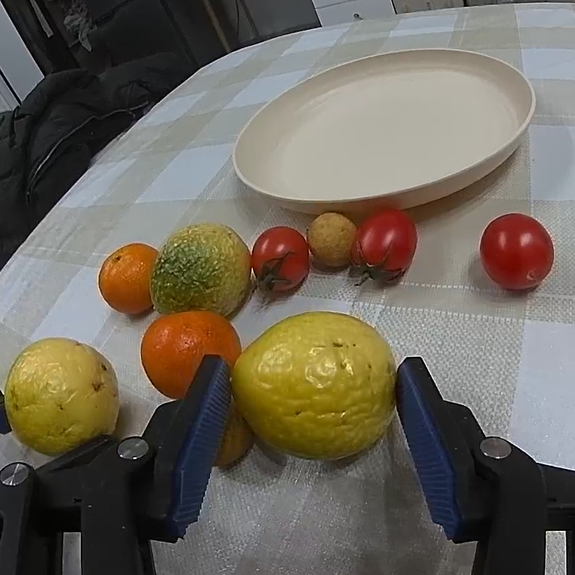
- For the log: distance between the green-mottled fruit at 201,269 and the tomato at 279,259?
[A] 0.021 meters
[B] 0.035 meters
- B
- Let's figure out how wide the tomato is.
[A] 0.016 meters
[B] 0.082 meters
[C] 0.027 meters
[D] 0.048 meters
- C
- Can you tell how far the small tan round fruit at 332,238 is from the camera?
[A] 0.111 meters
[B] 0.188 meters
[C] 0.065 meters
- B
